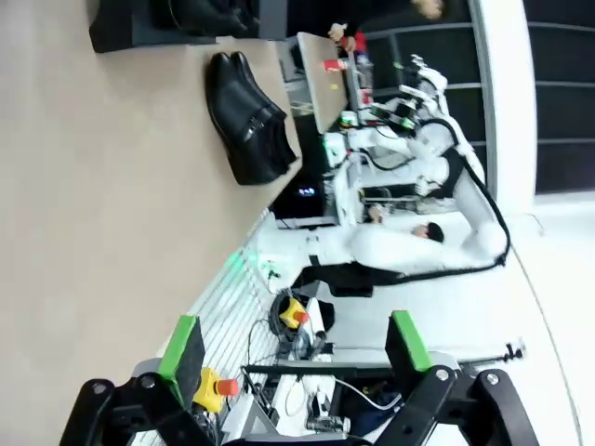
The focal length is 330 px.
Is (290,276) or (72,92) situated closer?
(72,92)

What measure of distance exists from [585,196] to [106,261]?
530.5cm

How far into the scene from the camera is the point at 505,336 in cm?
246.2

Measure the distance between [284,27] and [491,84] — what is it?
374.3cm

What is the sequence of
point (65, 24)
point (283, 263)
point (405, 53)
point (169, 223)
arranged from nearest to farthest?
point (65, 24) → point (169, 223) → point (283, 263) → point (405, 53)

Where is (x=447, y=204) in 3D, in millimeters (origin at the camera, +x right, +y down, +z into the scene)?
(2027, -500, 4430)

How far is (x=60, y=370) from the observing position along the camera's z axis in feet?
0.825

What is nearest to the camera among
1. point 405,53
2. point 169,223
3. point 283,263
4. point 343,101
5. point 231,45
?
point 169,223

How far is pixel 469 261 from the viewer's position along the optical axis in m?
0.823

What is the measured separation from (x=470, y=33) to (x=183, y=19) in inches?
170.20

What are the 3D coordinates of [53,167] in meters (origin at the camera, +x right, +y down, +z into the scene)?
(-0.254, -0.074, 0.269)

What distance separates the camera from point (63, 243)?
0.917 feet

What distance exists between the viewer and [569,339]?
2.136m

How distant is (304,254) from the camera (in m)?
0.967

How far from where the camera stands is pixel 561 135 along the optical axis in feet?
10.793

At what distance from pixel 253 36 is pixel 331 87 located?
5.106 feet

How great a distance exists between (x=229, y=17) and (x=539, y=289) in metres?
3.486

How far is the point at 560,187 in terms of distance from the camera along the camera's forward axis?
3656 mm

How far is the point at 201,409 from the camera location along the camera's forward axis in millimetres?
600

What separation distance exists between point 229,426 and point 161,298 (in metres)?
0.469

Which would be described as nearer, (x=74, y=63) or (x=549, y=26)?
(x=74, y=63)

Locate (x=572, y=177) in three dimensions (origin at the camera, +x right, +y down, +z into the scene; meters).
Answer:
(3.684, -0.857, 3.515)

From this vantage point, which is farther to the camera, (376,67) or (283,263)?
(376,67)
